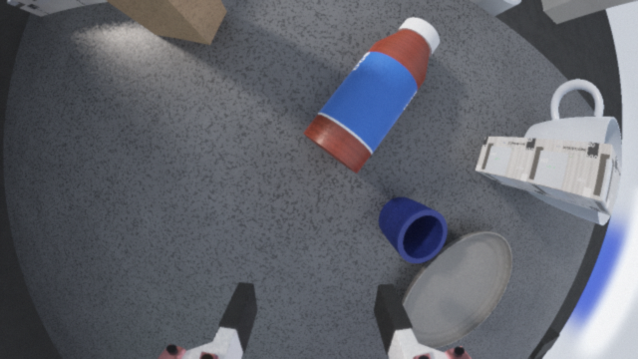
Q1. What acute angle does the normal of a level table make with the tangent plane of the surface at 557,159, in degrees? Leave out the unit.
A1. 0

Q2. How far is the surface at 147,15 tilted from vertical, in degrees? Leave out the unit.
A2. 0

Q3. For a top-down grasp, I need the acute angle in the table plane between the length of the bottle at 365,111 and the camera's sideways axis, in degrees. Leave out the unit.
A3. 53

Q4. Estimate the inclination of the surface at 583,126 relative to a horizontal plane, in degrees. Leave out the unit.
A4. 89

